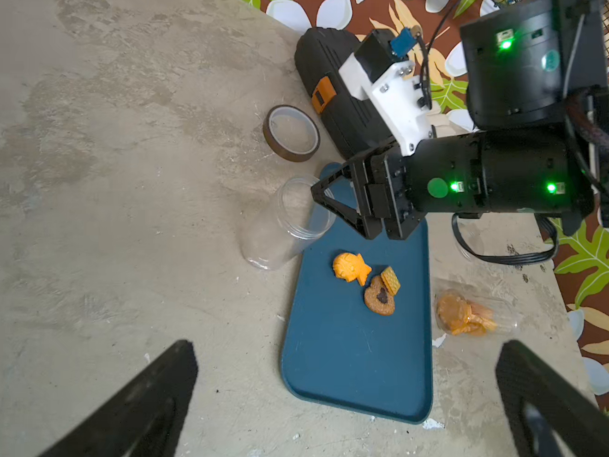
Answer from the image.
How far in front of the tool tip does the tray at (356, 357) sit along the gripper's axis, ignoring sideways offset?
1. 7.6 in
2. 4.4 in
1
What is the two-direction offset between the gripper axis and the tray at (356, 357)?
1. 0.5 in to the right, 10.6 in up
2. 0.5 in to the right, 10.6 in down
2
